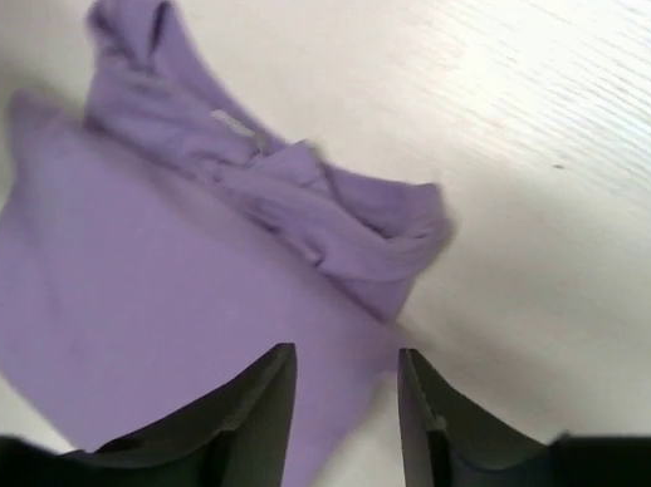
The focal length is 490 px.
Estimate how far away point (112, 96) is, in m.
0.277
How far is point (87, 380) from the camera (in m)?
0.278
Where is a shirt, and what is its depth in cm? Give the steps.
Pixel: (152, 293)
Opposite edges: (10, 144), (370, 396)
Size in the image = sqrt((370 - 10)**2 + (396 - 144)**2) = 439 px
Physical size ~ 23.8 cm
Distance = focal length * physical size / size in the image = 490 * 23.8 / 439 = 26.6 cm
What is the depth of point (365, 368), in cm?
24.8
